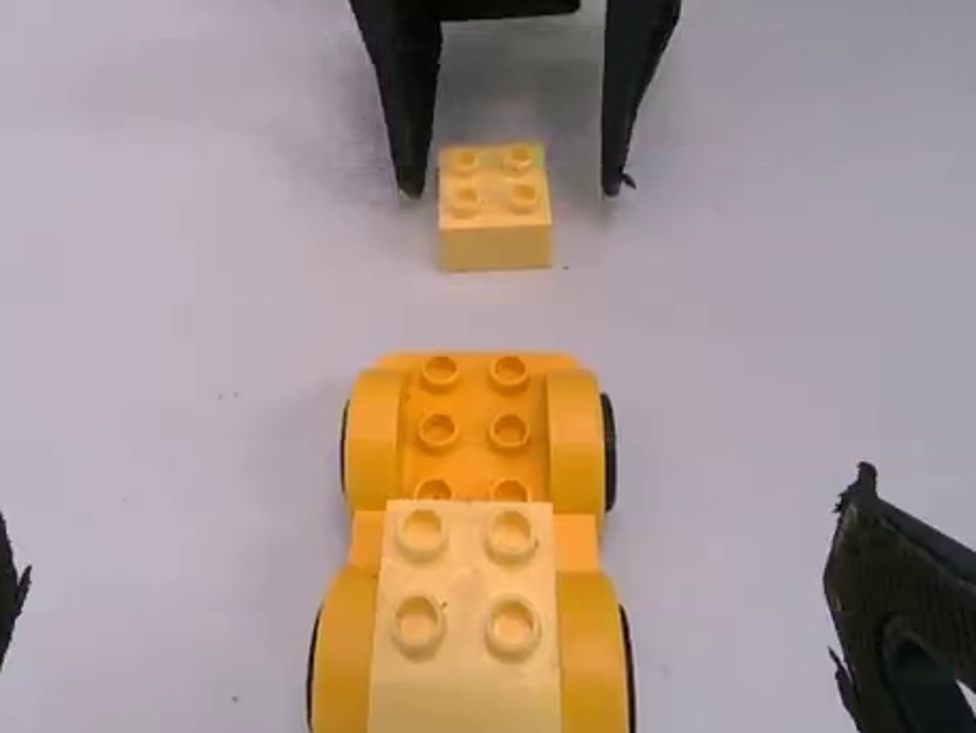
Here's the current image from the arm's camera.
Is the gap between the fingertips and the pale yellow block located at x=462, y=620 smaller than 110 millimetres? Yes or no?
Yes

